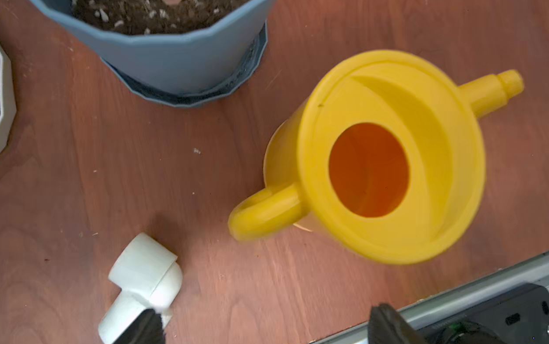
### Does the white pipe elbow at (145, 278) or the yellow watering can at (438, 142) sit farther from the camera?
The white pipe elbow, it's more distant.

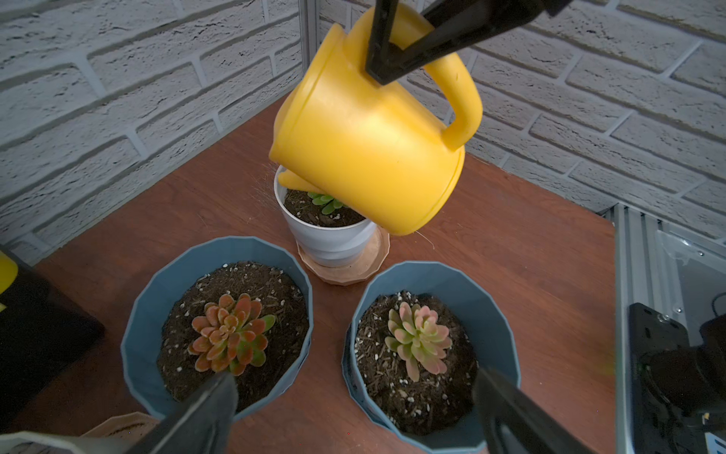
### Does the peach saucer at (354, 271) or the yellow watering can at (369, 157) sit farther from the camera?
The peach saucer, it's more distant.

